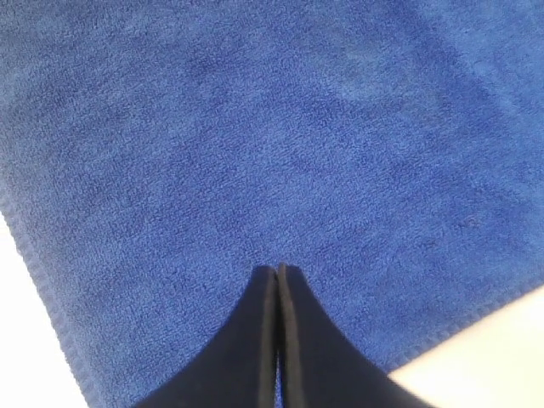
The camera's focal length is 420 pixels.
Pixel (246, 170) is how far from the camera, in centimeters? Answer in JSON.
=> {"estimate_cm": 17.2}
In the actual world, pixel (526, 151) is how far from pixel (246, 170), in centimeters? Answer in JSON.
=> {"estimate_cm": 11.6}
Report the depth value at pixel (218, 178). Give it in centimeters. Answer in JSON.
=> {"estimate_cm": 17.2}
I want to know how far pixel (496, 243) is from the camera. Give it in centimeters. Answer in JSON.
=> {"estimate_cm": 17.2}
Is the camera more than 8 cm away from pixel (457, 53)? Answer in JSON.
=> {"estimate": true}
Guess how far pixel (273, 201) is from the lens. Give it in centimeters. Answer in JSON.
=> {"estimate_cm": 17.1}
What's the length of the vector from pixel (275, 65) to pixel (496, 243), in centimeters? Answer in JSON.
=> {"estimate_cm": 11.6}
Estimate the camera's range to pixel (275, 65). Give it in centimeters. Answer in JSON.
=> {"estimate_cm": 17.6}
